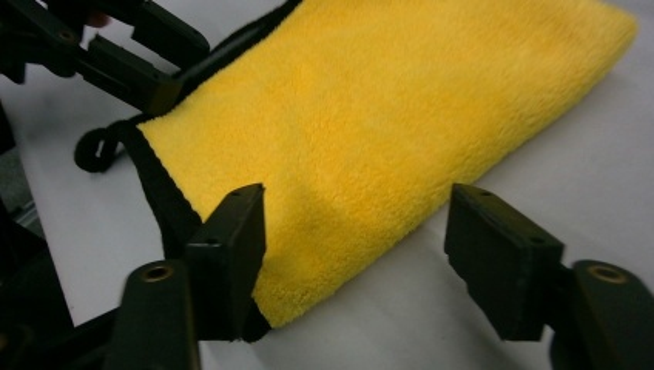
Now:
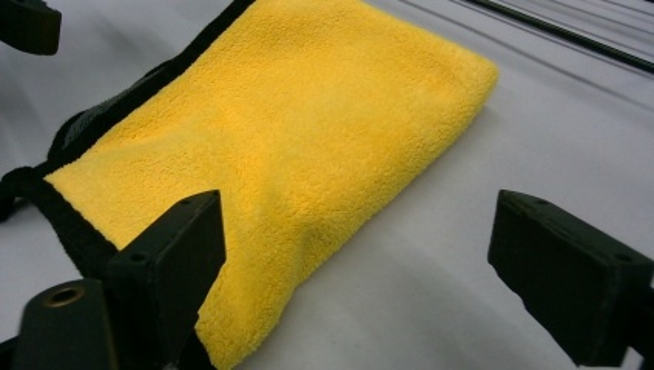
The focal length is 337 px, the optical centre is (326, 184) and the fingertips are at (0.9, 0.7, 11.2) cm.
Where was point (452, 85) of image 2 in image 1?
[567, 45]
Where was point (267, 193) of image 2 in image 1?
[340, 162]
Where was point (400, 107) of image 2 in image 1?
[494, 72]
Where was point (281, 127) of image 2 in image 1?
[358, 90]
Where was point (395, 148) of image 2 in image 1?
[483, 119]
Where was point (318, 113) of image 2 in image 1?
[399, 81]
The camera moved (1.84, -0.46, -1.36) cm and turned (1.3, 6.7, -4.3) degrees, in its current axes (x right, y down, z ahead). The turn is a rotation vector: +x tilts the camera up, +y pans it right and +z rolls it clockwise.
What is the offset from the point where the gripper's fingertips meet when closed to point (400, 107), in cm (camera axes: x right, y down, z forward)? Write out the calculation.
Match in image 1: (494, 72)
Lens distortion: small
With the camera's turn undone = (494, 72) rotated by (-1.3, -6.7, 4.3) degrees = (453, 96)
Parallax in x = 453 − 400 = 53 px
Pixels from centre = 453 − 326 = 127 px
Depth = (focal length × move right − pixels from centre × move ahead) / parallax = (337 × 1.84 − 127 × (-1.36)) / 53 = (620.08 − (-172.72)) / 53 = 792.8 / 53 = 15.0 cm
Right of the camera = (x − centre x) × depth / focal length = (400 − 326) × 15.0 / 337 = 3.3 cm
Down from the camera = (y − centre y) × depth / focal length = (107 − 184) × 15.0 / 337 = -3.4 cm
From the fingertips = (right, down, depth) − fingertips = (3.3, -3.4, 15.0) − (0.9, 0.7, 11.2) = (2.4, -4.1, 3.8) cm
Between the fingers? no
